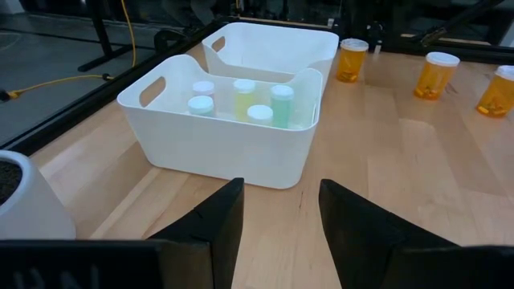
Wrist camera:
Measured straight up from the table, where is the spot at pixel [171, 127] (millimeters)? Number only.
62
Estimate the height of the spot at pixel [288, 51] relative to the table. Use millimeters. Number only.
41
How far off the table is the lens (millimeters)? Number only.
204
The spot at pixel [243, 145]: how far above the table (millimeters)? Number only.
55
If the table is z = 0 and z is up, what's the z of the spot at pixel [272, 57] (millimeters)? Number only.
27
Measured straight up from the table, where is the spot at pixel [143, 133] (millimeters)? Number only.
49
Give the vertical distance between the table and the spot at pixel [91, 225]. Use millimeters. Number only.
0
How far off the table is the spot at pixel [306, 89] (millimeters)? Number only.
59
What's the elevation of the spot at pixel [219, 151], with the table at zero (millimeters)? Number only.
43
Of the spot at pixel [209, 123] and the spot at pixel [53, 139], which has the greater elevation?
spot at pixel [209, 123]
